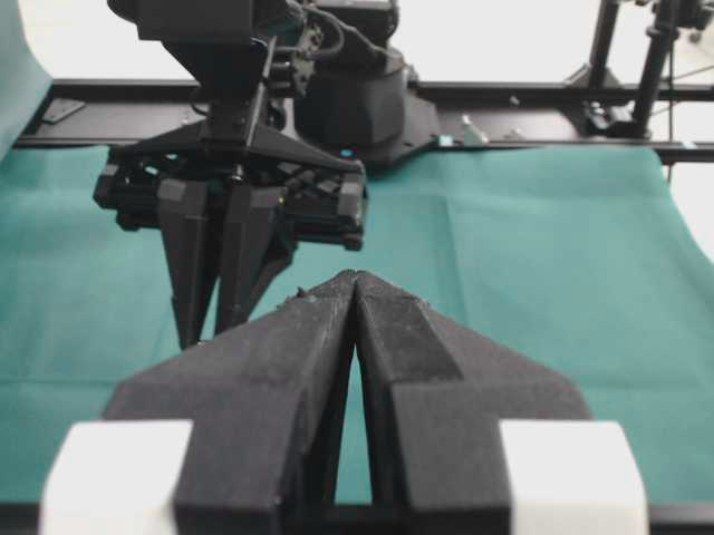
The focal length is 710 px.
The spot at column 39, row 389 lies at roughly 46.7 cm from the camera.
The black frame rail @ column 502, row 95 has a depth from the camera of 80.6 cm.
distance from the spot at column 59, row 414 to the black frame rail @ column 502, row 95 is roughly 58.2 cm
Of the two, the spot at column 59, row 414 and the spot at column 509, row 313, the one nearest the camera is the spot at column 59, row 414.
Between the spot at column 336, row 146 and the spot at column 600, row 309, the one that lies farther from the camera is the spot at column 336, row 146.
From the viewpoint of this photo, the spot at column 453, row 242 is 59.4 cm away.
The spot at column 50, row 186 appears at a camera distance of 65.1 cm.
